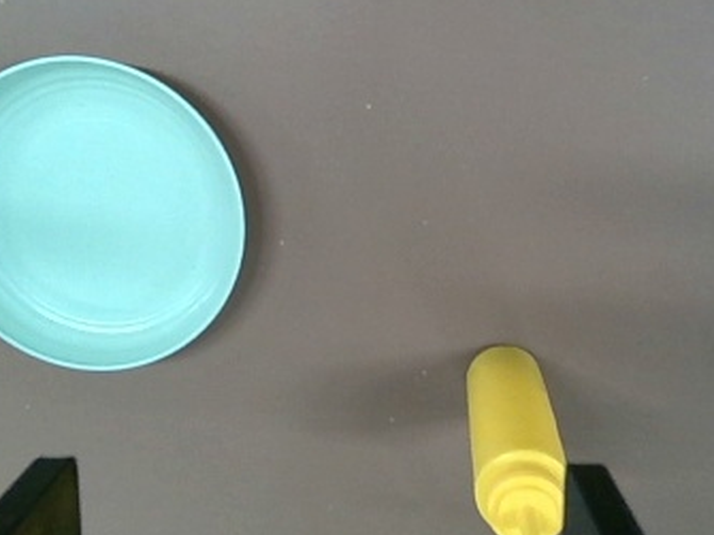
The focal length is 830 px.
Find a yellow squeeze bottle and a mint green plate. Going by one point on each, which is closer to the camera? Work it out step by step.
Yellow squeeze bottle: pixel (516, 444), depth ≈ 37.2 cm
Mint green plate: pixel (86, 207), depth ≈ 51.8 cm
Compare the depths: 37.2 < 51.8
Closer: yellow squeeze bottle
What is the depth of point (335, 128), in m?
0.502
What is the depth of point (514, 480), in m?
0.356
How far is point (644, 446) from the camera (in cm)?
53.2
